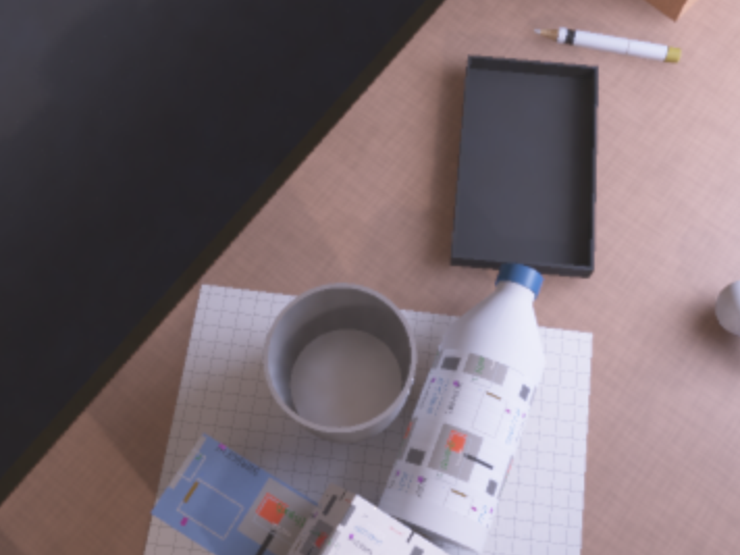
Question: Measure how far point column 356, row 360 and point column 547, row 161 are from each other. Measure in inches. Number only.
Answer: 8.3

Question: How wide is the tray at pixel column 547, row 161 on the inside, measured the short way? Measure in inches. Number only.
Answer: 3.8

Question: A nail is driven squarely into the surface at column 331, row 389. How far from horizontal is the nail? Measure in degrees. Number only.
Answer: 90

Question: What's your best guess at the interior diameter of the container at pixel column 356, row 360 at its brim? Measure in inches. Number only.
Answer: 3.4

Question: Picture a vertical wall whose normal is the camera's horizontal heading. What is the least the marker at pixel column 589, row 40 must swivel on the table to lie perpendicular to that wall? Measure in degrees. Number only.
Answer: 75

